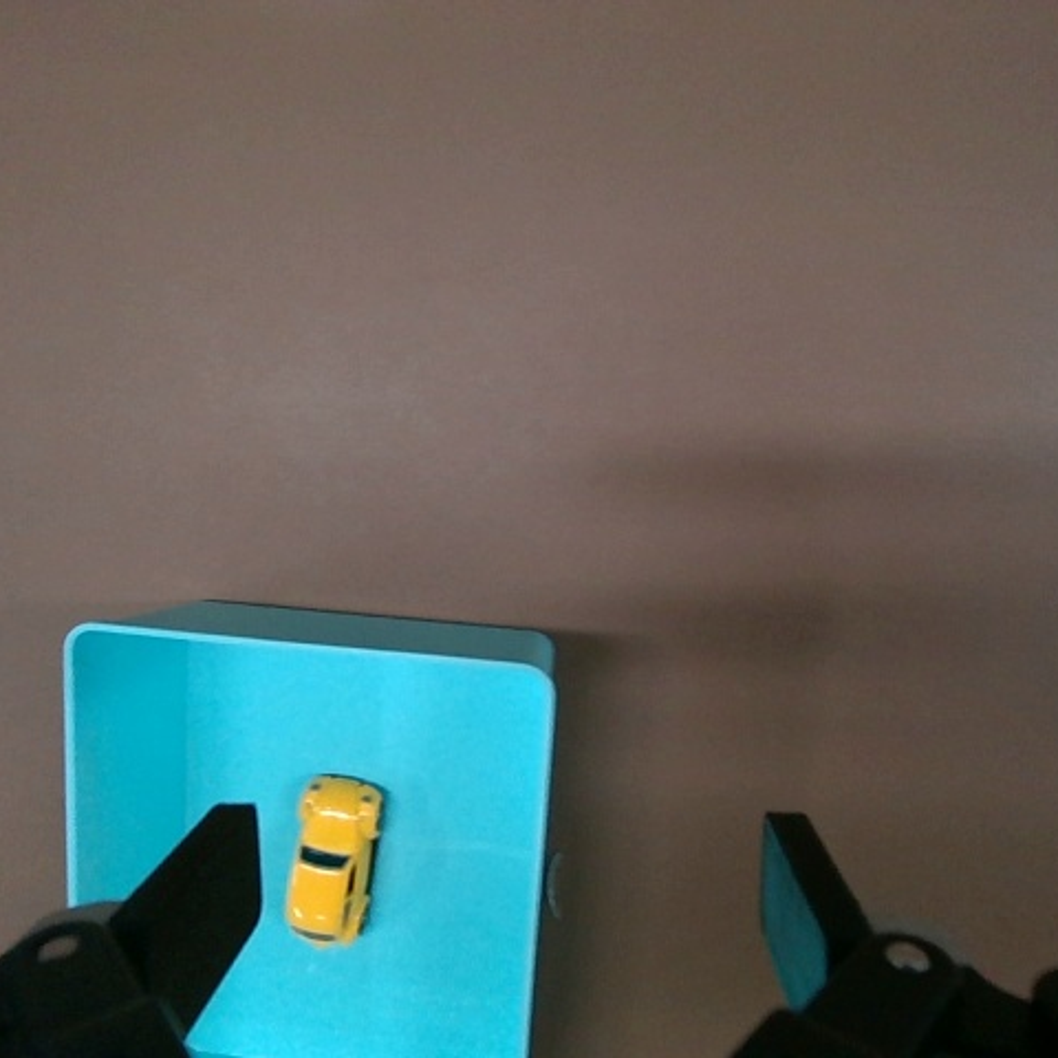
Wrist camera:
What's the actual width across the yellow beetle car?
45 mm or so.
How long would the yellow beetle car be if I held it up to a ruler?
Roughly 101 mm.
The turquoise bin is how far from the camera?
529 mm from the camera.
